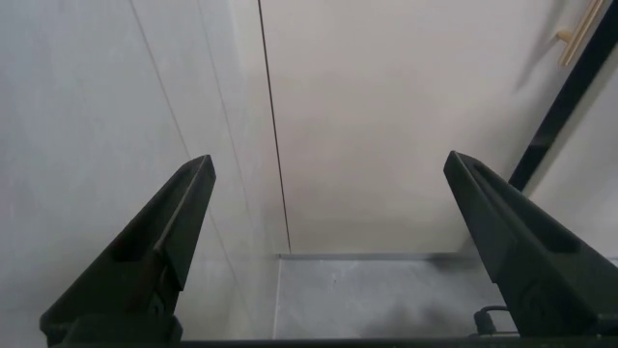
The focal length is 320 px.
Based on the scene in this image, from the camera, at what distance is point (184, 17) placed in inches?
9.02

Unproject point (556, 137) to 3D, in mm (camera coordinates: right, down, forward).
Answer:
(388, -63, 488)

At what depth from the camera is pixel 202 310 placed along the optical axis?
286 mm

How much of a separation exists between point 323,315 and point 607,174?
1.984 ft

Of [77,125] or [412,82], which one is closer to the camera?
[77,125]

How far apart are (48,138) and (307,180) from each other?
0.42 meters

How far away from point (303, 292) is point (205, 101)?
578 millimetres

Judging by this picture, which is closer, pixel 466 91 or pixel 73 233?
pixel 73 233

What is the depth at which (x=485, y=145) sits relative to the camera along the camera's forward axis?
493mm

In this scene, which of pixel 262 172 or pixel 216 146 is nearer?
pixel 216 146

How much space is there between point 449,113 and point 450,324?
0.50m

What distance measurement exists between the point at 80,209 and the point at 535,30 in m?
0.48

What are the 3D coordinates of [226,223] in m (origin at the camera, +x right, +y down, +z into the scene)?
(-0.091, 0.051, 0.348)

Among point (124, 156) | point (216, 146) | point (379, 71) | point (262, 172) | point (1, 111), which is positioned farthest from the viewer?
point (262, 172)

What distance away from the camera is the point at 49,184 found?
12.6 cm

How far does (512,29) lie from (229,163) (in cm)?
36.6

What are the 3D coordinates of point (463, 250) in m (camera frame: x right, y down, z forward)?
(0.346, 0.164, 0.703)

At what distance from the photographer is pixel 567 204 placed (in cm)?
60.6

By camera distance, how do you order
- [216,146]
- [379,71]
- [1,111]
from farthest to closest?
[379,71] → [216,146] → [1,111]

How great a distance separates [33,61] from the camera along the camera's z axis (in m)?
0.12

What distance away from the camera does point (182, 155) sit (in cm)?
23.0

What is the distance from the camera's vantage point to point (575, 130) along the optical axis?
481 mm

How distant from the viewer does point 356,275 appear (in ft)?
2.53
